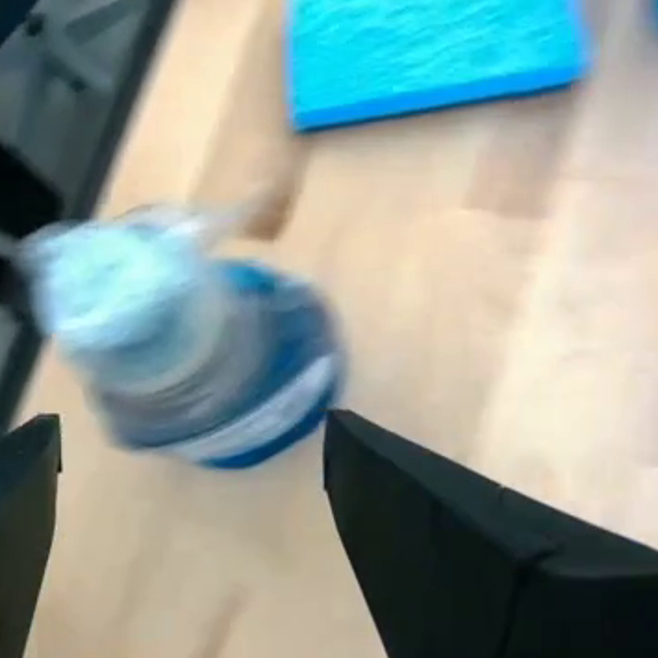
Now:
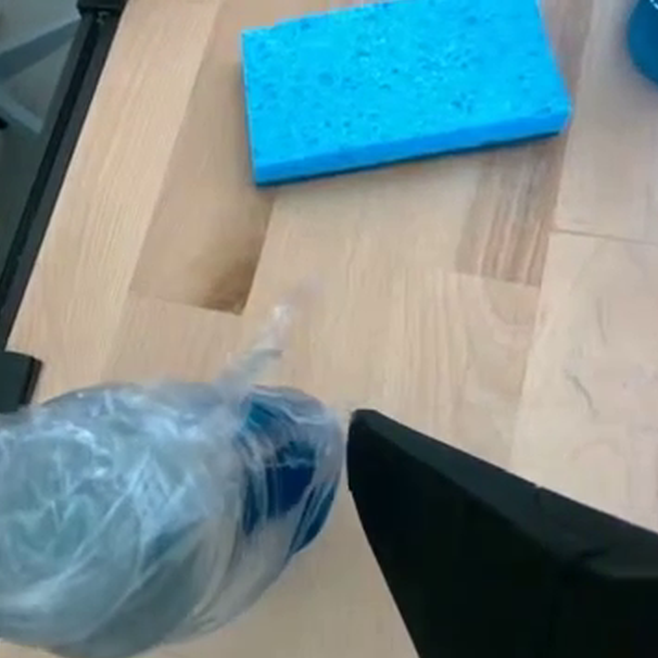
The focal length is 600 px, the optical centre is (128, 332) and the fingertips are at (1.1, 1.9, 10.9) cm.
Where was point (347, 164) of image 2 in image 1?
[380, 111]
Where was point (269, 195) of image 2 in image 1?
[308, 141]
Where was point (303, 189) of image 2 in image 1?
[338, 136]
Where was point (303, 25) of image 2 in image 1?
out of view
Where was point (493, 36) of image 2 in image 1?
out of view
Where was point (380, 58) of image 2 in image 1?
[413, 16]
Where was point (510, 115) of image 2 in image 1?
[531, 66]
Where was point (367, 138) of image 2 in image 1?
[400, 86]
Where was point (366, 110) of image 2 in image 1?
[399, 62]
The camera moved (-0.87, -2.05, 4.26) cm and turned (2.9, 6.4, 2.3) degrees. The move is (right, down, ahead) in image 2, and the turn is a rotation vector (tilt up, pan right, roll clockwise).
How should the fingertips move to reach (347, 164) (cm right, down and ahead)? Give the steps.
Match in image 1: (380, 111)
Lens distortion: small
Without the rotation = (380, 111) rotated by (-2.9, -6.4, -2.3) degrees = (293, 144)
Disparity in x = 293 - 347 = -54 px
Pixels from centre = 293 - 128 = 165 px
Depth = (focal length * move right - pixels from centre * move ahead) / disparity = (600 * (-0.87) - 165 * 4.26) / (-54) = (-522 - 702.9) / (-54) = -1224.9 / (-54) = 22.7 cm
Right of the camera = (x - centre x) * depth / focal length = (347 - 128) * 22.7 / 600 = 8.3 cm
Down from the camera = (y - centre y) * depth / focal length = (164 - 332) * 22.7 / 600 = -6.4 cm
From the fingertips = (right, down, depth) - fingertips = (8.3, -6.4, 22.7) - (1.1, 1.9, 10.9) = (7.2, -8.3, 11.8) cm
Would the fingertips close on that exact spot? no
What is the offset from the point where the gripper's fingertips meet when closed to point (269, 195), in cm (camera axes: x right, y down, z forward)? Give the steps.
Match in image 1: (308, 141)
Lens distortion: small
Without the rotation = (308, 141) rotated by (-2.9, -6.4, -2.3) degrees = (228, 173)
Disparity in x = 228 - 269 = -41 px
Pixels from centre = 228 - 128 = 100 px
Depth = (focal length * move right - pixels from centre * move ahead) / disparity = (600 * (-0.87) - 100 * 4.26) / (-41) = (-522 - 426) / (-41) = -948 / (-41) = 23.1 cm
Right of the camera = (x - centre x) * depth / focal length = (269 - 128) * 23.1 / 600 = 5.4 cm
Down from the camera = (y - centre y) * depth / focal length = (195 - 332) * 23.1 / 600 = -5.3 cm
From the fingertips = (right, down, depth) - fingertips = (5.4, -5.3, 23.1) - (1.1, 1.9, 10.9) = (4.3, -7.2, 12.2) cm
Would the fingertips close on that exact spot? no
